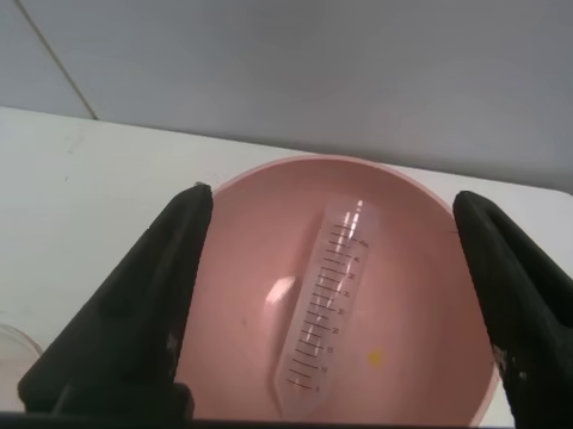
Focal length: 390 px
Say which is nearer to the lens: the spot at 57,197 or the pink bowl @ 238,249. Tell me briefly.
The pink bowl @ 238,249 is the nearer one.

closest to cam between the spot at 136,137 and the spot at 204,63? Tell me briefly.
The spot at 204,63 is nearer.

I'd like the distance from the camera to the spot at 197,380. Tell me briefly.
Somewhere near 7.0 inches.

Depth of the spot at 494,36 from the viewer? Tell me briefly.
Its depth is about 7.5 inches.

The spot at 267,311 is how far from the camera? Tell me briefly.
I'd estimate 8.9 inches.

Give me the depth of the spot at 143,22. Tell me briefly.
8.9 inches from the camera.

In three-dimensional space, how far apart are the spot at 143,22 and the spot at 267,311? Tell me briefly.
About 7.2 inches.

